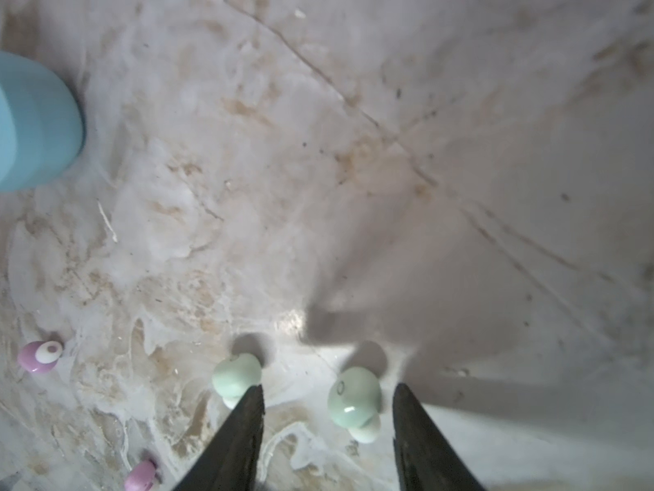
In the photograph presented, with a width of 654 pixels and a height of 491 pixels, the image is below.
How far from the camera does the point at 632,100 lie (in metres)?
0.057

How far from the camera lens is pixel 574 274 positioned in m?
0.070

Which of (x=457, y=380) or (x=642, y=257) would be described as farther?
(x=457, y=380)

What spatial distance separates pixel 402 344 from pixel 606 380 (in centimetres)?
5.4

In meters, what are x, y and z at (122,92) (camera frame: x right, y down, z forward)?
(-0.077, -0.054, 0.103)

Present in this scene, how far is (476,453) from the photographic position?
0.095 m

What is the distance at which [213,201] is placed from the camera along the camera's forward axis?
0.340 ft

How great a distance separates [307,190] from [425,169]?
0.119 feet

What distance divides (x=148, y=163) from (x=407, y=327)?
0.114 m

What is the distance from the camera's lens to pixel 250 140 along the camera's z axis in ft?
0.298

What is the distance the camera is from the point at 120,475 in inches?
8.34

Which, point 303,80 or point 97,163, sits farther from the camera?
point 97,163

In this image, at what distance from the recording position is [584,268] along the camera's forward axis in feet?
0.225

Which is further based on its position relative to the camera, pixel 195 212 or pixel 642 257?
pixel 195 212

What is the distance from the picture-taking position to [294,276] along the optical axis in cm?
10.1

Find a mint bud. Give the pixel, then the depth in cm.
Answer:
(353, 397), 9.5 cm

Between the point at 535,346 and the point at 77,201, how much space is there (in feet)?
0.635

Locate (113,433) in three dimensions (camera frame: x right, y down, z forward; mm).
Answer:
(-150, 124, 195)
